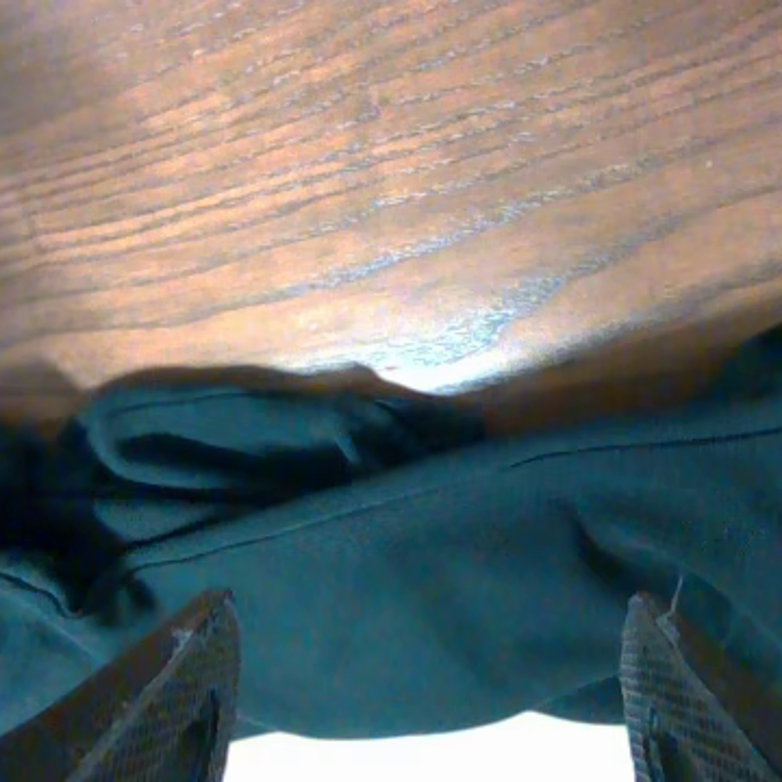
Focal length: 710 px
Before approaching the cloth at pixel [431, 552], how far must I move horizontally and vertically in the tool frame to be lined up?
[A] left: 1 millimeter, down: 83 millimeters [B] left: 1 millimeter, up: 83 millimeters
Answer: A
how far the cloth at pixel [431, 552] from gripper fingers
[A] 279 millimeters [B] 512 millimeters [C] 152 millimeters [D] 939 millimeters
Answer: C
